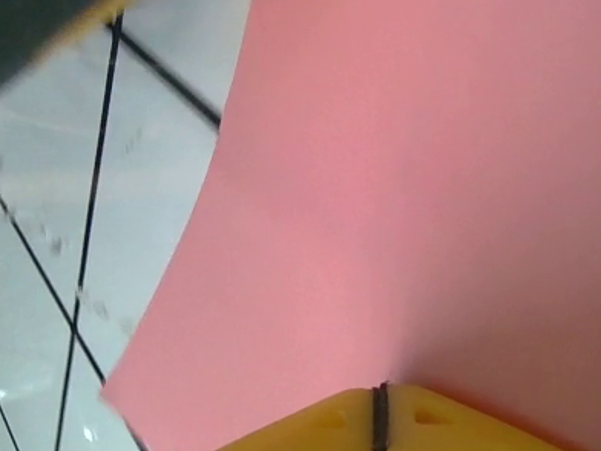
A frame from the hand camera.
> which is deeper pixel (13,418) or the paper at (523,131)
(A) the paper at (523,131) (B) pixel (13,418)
(B)
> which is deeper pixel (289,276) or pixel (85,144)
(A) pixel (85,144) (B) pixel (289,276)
(A)
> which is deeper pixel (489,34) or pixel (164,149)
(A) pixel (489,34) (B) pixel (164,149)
(B)
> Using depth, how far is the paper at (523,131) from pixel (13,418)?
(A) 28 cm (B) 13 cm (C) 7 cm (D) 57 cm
(A)
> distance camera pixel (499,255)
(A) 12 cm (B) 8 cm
(B)
